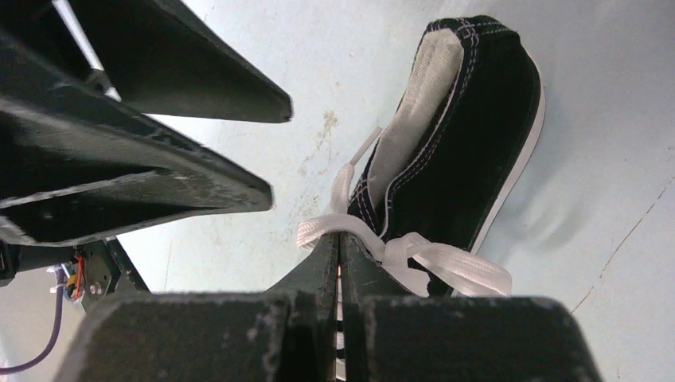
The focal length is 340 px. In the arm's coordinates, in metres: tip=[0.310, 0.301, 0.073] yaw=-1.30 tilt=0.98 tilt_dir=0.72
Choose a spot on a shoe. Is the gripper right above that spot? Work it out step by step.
Shoe: at (450, 154)
Spot straight below the gripper: (399, 218)
Offset right in the image ~ 0.043 m
Offset up in the image ~ 0.033 m
Image right, in the arm's axes = (cos(yaw), sin(yaw)) = (cos(-1.30), sin(-1.30)) = (0.267, -0.964)
Image up, in the arm's axes = (-sin(yaw), cos(yaw)) = (0.964, 0.267)
Move = offset right * image right + offset up * image up = 0.043 * (0.267, -0.964) + 0.033 * (0.964, 0.267) = (0.043, -0.033) m
Target = tip + move = (0.310, 0.301) + (0.043, -0.033) = (0.353, 0.268) m
Distance to move = sqrt(0.043**2 + (-0.033)**2) = 0.054 m
Lined up (within 0.02 m)? 0.054 >= 0.02, so no
